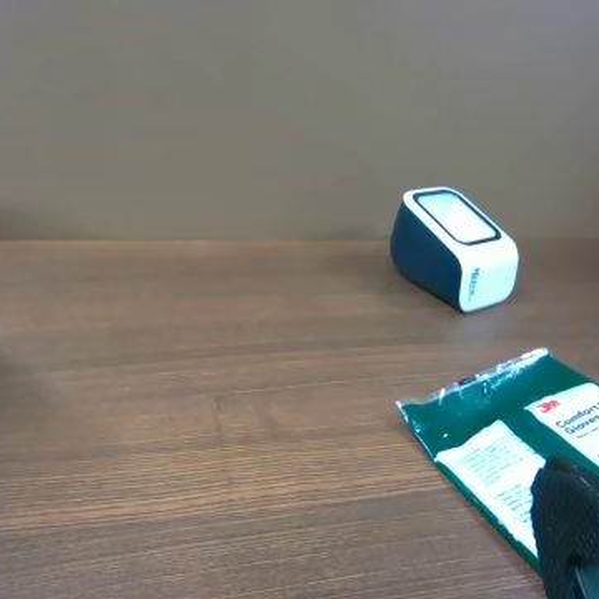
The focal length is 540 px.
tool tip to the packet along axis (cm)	22
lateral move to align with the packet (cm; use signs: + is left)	-18
